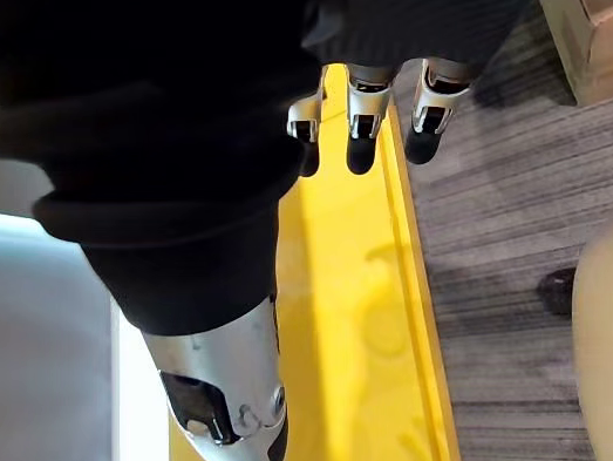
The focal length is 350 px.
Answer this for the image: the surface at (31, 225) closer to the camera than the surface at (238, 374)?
no
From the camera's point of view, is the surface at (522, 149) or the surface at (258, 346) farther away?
surface at (522, 149)
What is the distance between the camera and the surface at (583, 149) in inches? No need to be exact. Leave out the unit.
21
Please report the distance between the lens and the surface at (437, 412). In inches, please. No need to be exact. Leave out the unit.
15
